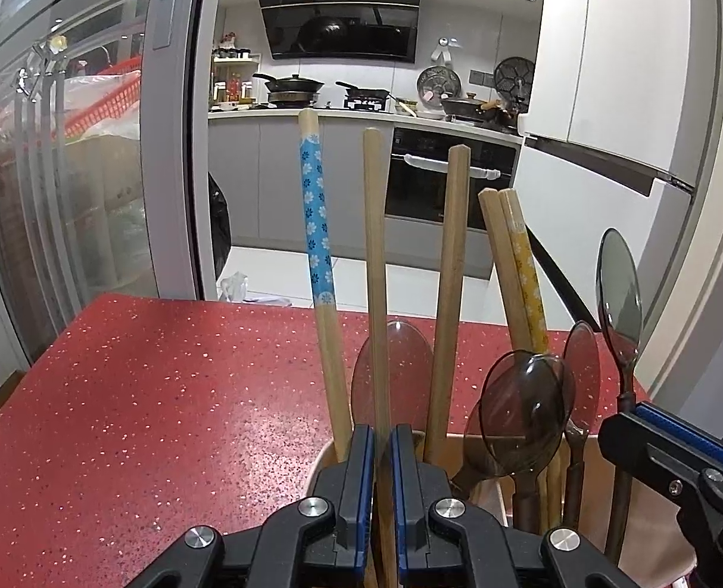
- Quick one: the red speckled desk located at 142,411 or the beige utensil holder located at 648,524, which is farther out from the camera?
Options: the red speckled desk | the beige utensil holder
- the red speckled desk
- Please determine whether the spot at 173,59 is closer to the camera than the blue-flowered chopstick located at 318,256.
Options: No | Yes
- No
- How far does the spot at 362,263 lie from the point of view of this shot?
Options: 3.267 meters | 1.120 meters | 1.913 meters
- 1.913 meters
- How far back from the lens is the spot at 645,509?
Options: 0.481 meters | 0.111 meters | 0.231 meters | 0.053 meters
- 0.111 meters
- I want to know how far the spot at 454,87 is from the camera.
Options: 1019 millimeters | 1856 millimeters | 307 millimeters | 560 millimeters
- 1856 millimeters
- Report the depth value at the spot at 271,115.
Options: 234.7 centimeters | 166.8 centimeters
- 166.8 centimeters
